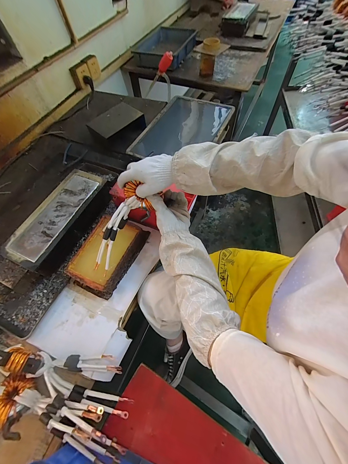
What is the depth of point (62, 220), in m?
0.58
